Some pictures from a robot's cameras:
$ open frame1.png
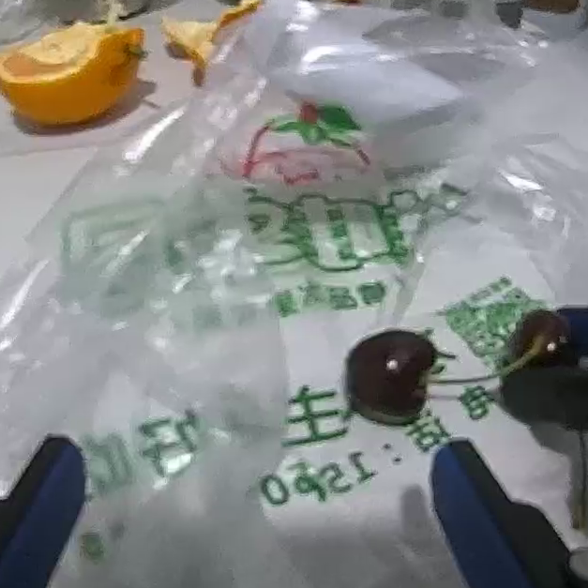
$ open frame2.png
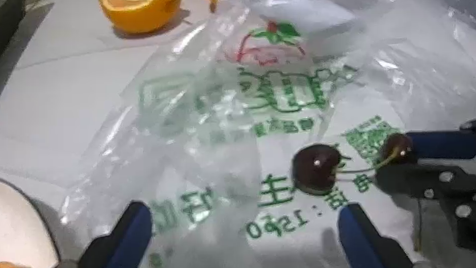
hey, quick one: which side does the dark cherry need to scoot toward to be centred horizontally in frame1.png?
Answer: Left.
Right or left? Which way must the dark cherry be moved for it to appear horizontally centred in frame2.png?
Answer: Left.
